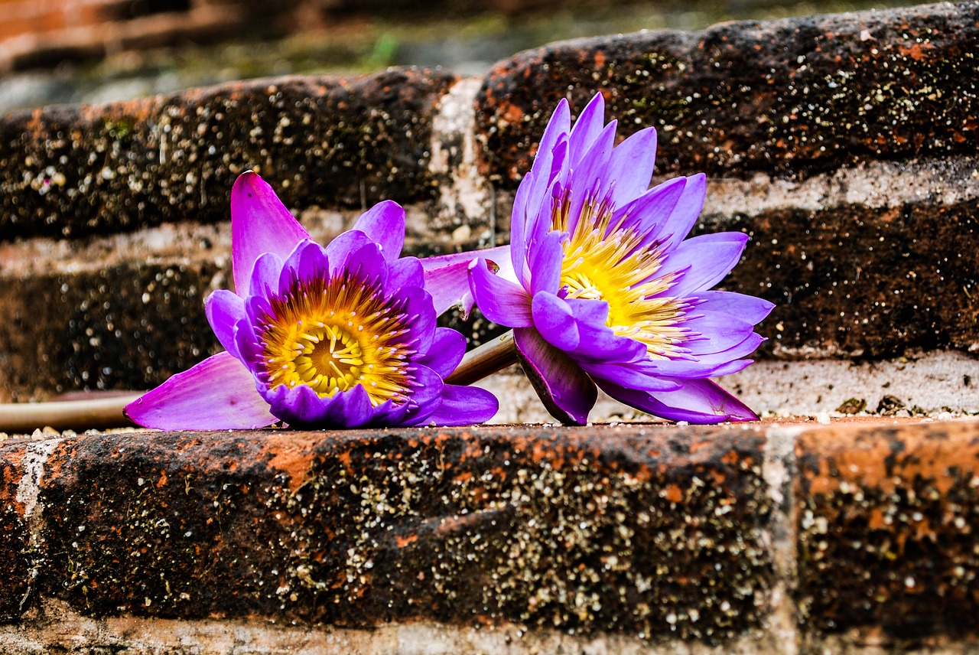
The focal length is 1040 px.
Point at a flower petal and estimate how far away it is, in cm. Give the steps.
Position in the image: (684, 402)
Edges: (602, 389), (757, 415)
Span in the image = √((757 - 602)² + (415 - 389)²) = 157 px
Actual span ≈ 5.1 cm
Depth = focal length × actual span / span in the image = 1040 × 5.1 / 157 = 33.8 cm
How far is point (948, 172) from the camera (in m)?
0.404
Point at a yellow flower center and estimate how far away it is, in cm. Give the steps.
Position in the image: (619, 277)
Edges: (559, 199), (674, 350)
Span in the image = √((674 - 559)² + (350 - 199)²) = 190 px
Actual span ≈ 6.5 cm
Depth = focal length × actual span / span in the image = 1040 × 6.5 / 190 = 35.6 cm
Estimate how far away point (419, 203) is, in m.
0.456
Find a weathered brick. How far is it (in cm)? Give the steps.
Position in the image: (421, 525)
Edges: (51, 525), (762, 531)
Span in the image = √((762 - 51)² + (531 - 525)²) = 711 px
Actual span ≈ 20.1 cm
Depth = focal length × actual span / span in the image = 1040 × 20.1 / 711 = 29.4 cm
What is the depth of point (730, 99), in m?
0.419
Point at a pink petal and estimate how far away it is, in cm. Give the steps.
Position in the image: (555, 378)
Edges: (517, 328), (587, 420)
Span in the image = √((587 - 517)² + (420 - 328)²) = 116 px
Actual span ≈ 3.7 cm
Depth = focal length × actual span / span in the image = 1040 × 3.7 / 116 = 33.2 cm
